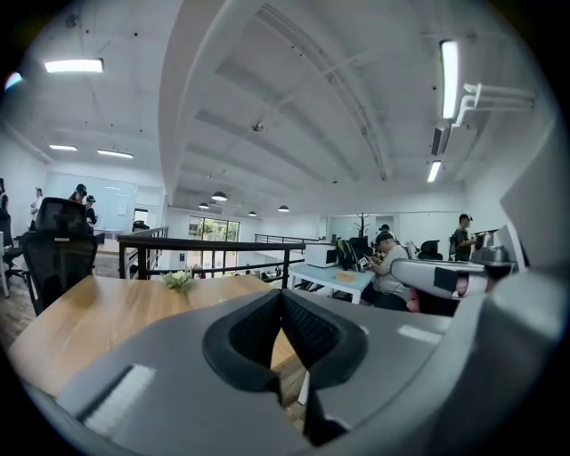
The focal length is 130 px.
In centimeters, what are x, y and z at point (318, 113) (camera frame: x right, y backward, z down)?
(77.0, -231.3, -241.0)

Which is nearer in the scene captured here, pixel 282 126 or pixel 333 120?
pixel 333 120

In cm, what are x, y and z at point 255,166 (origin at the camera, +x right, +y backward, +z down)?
(-107.6, -502.3, -240.6)

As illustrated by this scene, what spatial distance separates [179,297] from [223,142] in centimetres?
435.7

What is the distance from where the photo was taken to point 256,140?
3477 millimetres

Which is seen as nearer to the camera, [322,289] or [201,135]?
[322,289]

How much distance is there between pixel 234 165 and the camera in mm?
4637

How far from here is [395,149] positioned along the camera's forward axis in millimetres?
2648

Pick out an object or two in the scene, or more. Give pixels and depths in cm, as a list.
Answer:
- sprig [178,281]: 63.5 cm

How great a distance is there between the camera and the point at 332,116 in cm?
231.3

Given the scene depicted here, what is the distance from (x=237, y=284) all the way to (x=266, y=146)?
4.06 meters

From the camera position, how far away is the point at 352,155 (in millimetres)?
3661

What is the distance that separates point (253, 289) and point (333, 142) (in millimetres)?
3962

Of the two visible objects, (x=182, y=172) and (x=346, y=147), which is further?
(x=182, y=172)

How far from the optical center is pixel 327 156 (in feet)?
13.31

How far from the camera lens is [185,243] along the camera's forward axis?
85.8cm

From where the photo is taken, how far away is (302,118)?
8.295ft

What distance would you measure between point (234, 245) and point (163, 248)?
22.29 inches
